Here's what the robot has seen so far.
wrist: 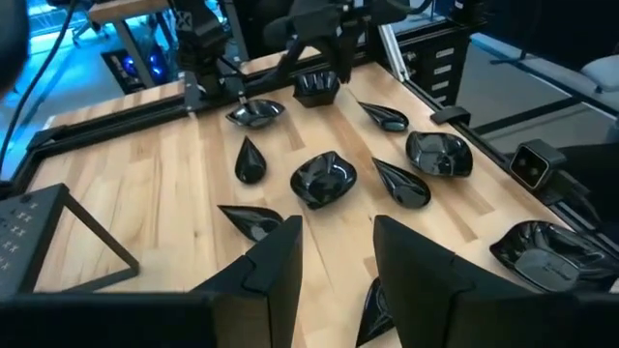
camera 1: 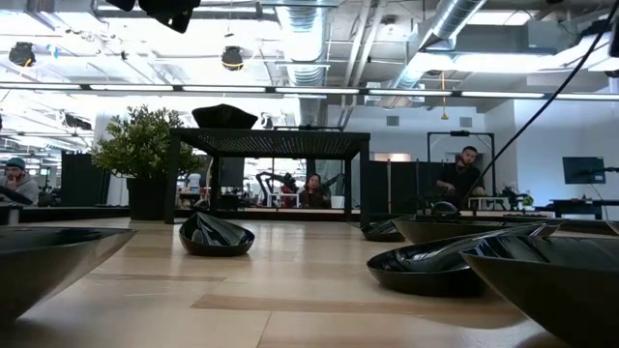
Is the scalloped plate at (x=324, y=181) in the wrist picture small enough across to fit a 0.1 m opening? Yes
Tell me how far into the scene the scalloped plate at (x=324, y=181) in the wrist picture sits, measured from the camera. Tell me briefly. Its depth is about 0.419 m.
